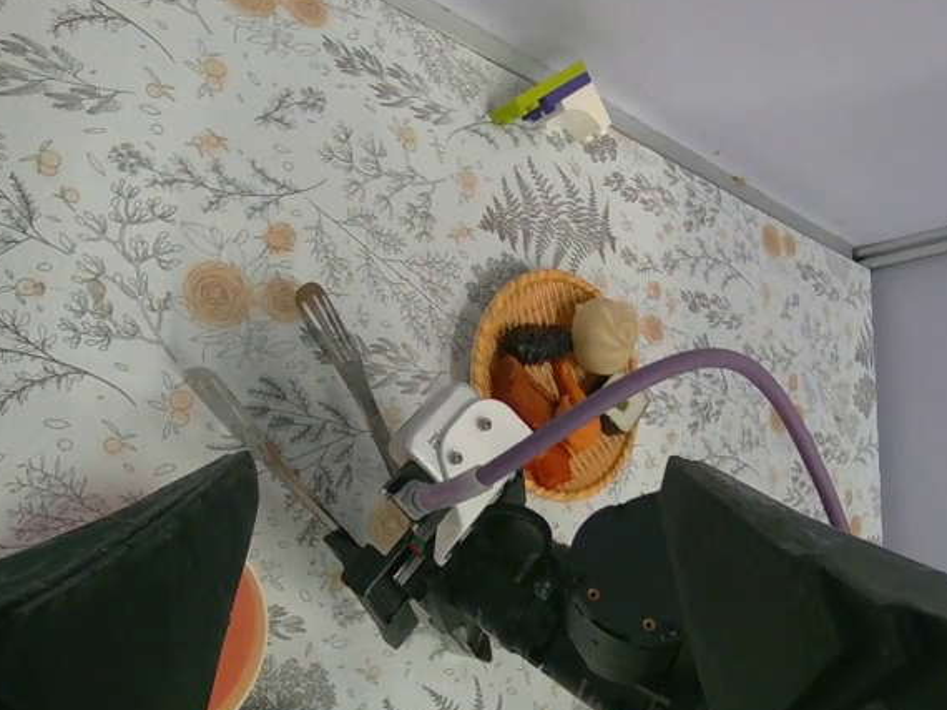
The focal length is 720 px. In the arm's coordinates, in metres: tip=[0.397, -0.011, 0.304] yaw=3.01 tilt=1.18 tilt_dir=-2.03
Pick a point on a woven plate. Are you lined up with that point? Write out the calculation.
Woven plate: at (542, 296)
Where the gripper would land, going straight down: (129, 500)
Error right in the picture ≈ 0.279 m
Error up in the picture ≈ 0.161 m
Picture right, in the arm's axes = (cos(yaw), sin(yaw)) = (cos(3.01), sin(3.01)) = (-0.991, 0.131)
Picture up, in the arm's axes = (-sin(yaw), cos(yaw)) = (-0.131, -0.991)
Move = error right × picture right + error up × picture up = 0.279 × (-0.991, 0.131) + 0.161 × (-0.131, -0.991) = (-0.298, -0.123) m
New position = tip + move = (0.397, -0.011) + (-0.298, -0.123) = (0.099, -0.134) m
Length of the move = √((-0.298)² + (-0.123)²) = 0.322 m
Lined up (within 0.02 m)? 0.322 ≥ 0.02, so no
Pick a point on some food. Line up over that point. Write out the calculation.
Food: at (605, 321)
Where the gripper would land, going straight down: (129, 500)
Error right in the picture ≈ 0.313 m
Error up in the picture ≈ 0.139 m
Picture right, in the arm's axes = (cos(yaw), sin(yaw)) = (cos(3.01), sin(3.01)) = (-0.991, 0.131)
Picture up, in the arm's axes = (-sin(yaw), cos(yaw)) = (-0.131, -0.991)
Move = error right × picture right + error up × picture up = 0.313 × (-0.991, 0.131) + 0.139 × (-0.131, -0.991) = (-0.328, -0.097) m
New position = tip + move = (0.397, -0.011) + (-0.328, -0.097) = (0.069, -0.108) m
Length of the move = √((-0.328)² + (-0.097)²) = 0.342 m
Lined up before moving (within 0.02 m)? 0.342 ≥ 0.02, so no
